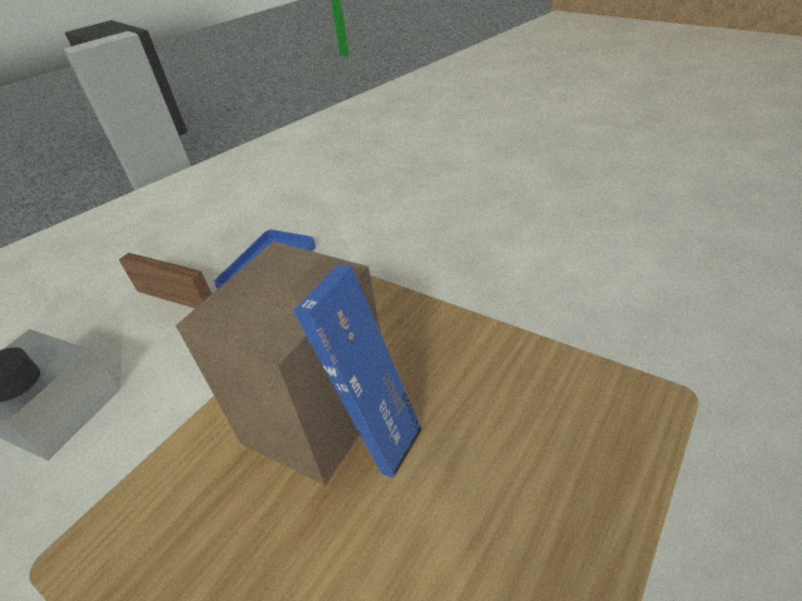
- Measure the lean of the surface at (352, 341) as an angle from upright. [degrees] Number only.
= 14
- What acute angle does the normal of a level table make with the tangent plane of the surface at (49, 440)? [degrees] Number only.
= 0
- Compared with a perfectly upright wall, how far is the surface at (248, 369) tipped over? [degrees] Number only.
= 0
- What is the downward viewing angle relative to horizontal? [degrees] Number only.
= 41
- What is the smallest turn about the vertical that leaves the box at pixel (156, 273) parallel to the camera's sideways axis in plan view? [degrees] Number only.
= 25
